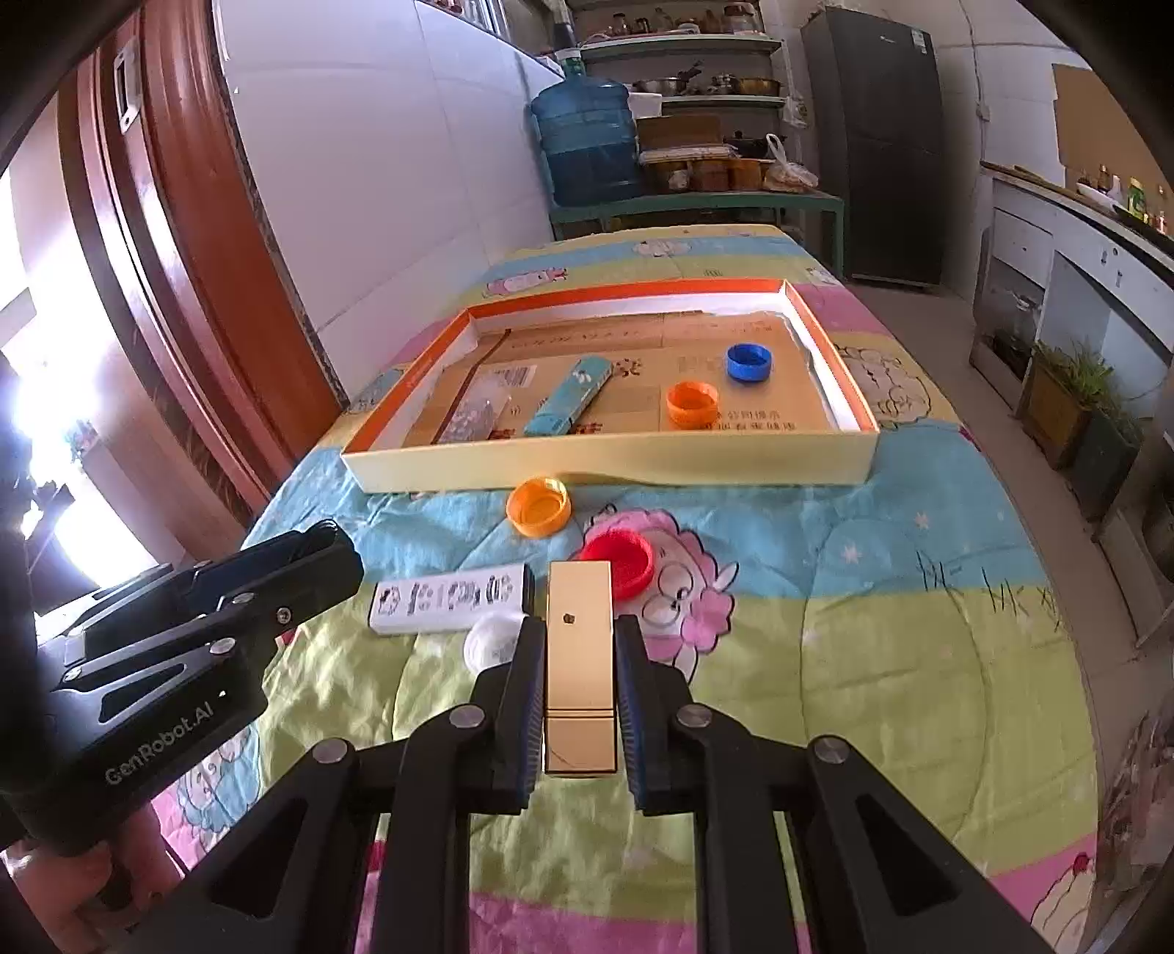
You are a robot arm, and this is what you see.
**Reading across the image the way English is read, which one comes later, the blue cap located at (748, 362) or the teal lighter located at (556, 415)?**
The blue cap

**When shrinking the frame from the left edge only, which survives the crop longest, the orange cap located at (540, 505) or the blue cap located at (748, 362)?**
The blue cap

